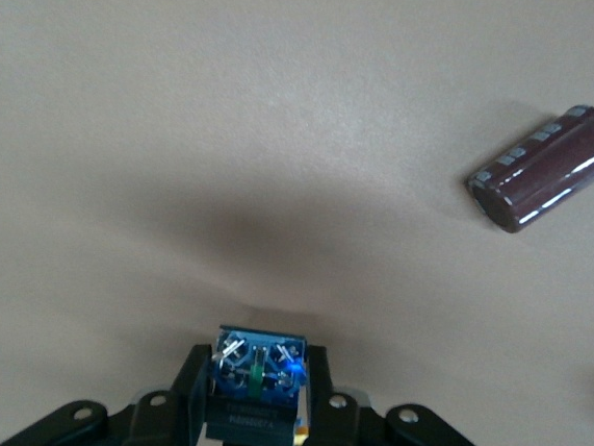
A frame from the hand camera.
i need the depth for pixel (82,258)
191 mm
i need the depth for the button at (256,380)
148 mm
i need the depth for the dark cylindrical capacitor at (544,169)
159 mm
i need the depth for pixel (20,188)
187 mm
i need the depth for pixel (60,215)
188 mm
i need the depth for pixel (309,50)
177 mm
